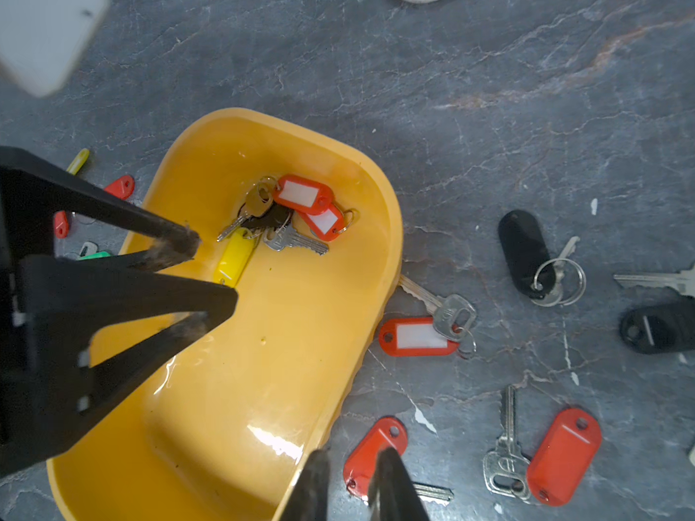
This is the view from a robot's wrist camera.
Question: right shift needed to reach the labelled red tag located at (387, 434)?
A. No B. Yes
Answer: B. Yes

Question: How far is the red-tagged key located at (571, 444) displaced sideways from the gripper fingers?
A. 11cm left B. 11cm right
Answer: B. 11cm right

Question: Tell the distance of the fingers tips to the yellow tag located at (240, 247).
A. 19cm B. 10cm
Answer: A. 19cm

Question: Going 2cm along the direction the fingers point: short of the red-tagged key located at (571, 444) still?
A. Yes B. No
Answer: A. Yes

Question: How deep is the labelled red tag located at (387, 434) relative to the fingertips, in the gripper's pointing direction?
A. 8cm B. 5cm C. 11cm
Answer: A. 8cm

